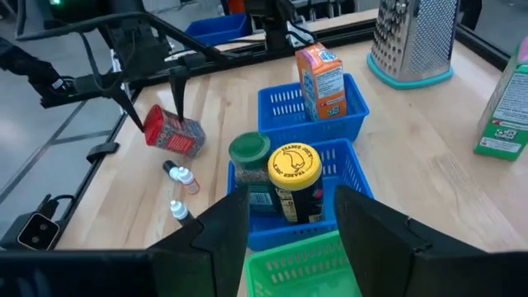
Which horizontal direction in the image must a gripper holding the red lid at pixel column 153, row 124 go to deliver it to the yellow-lidded jar, left or right? Right.
To set a cup at the far right of the pair in the image, next to which object should it go, the red lid at pixel column 153, row 124 or the green lid at pixel column 250, row 145? The green lid.
